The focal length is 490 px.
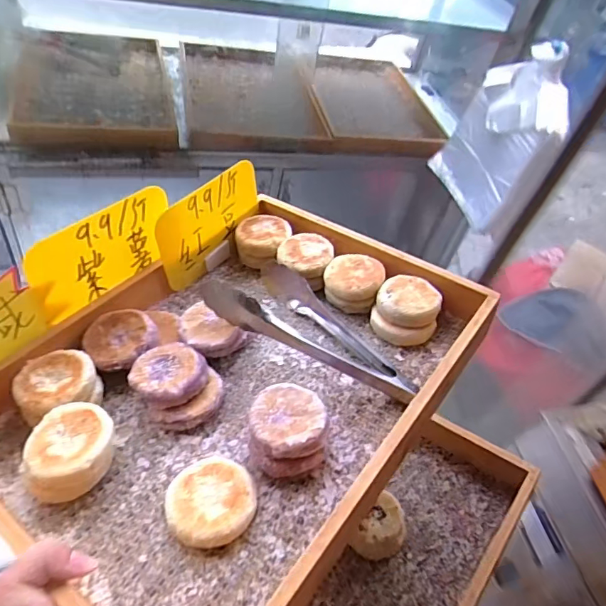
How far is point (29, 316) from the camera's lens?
1.309ft

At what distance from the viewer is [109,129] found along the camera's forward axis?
3.984ft

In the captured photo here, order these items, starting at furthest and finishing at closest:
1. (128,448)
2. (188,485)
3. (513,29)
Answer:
(513,29) → (128,448) → (188,485)

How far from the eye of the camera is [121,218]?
1.433 feet

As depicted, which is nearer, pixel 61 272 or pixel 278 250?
pixel 61 272

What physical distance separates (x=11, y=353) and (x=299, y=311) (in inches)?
10.07

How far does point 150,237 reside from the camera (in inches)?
18.32

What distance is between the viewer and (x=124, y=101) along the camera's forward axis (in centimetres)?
138.3

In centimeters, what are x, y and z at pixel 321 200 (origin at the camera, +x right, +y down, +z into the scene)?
(7.6, -42.7, 203.9)

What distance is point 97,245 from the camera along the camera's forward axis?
0.43 m

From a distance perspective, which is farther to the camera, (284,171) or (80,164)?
(284,171)

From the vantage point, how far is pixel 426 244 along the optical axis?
1632 millimetres

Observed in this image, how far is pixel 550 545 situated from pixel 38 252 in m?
0.73

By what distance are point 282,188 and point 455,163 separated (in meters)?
0.49

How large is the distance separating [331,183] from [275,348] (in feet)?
5.30

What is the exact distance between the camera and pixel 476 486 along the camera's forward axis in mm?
538

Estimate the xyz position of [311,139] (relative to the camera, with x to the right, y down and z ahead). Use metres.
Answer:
(0.024, -0.479, 1.424)

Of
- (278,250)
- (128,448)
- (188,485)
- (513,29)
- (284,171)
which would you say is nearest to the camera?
(188,485)

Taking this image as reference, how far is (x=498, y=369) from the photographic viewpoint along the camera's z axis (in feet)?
4.67

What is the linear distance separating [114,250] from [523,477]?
1.548 ft

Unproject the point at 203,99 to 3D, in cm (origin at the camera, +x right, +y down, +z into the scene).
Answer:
(-29.0, -59.1, 141.3)

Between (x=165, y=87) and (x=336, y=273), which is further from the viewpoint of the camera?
(x=165, y=87)

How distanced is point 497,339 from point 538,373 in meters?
0.14
